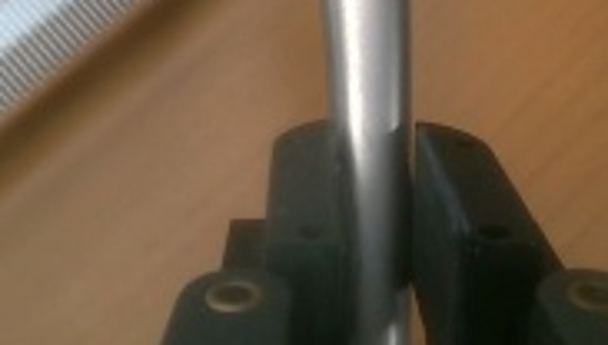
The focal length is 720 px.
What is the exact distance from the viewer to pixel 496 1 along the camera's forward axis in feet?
0.553

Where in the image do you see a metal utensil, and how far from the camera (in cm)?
[357,21], 9.4 cm

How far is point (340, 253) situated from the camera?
0.074 m

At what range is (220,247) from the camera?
6.11 inches

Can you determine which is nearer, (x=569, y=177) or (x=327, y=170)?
(x=327, y=170)

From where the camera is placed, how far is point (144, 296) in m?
0.153

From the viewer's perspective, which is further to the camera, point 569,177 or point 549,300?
point 569,177

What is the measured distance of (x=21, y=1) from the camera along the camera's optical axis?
166 mm

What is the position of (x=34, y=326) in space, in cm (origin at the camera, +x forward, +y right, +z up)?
(15.0, -5.6, -3.2)

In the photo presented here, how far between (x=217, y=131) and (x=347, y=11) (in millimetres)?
71

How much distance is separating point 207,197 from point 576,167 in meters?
0.083

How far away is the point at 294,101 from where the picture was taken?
0.162 meters

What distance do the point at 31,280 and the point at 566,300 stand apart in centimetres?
11.7

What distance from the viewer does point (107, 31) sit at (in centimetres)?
15.2

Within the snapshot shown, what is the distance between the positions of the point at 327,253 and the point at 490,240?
17mm

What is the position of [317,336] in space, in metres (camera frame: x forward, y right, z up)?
(0.075, 0.001, -0.017)

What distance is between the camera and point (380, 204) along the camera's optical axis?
9.2 cm

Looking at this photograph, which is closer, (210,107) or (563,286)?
(563,286)
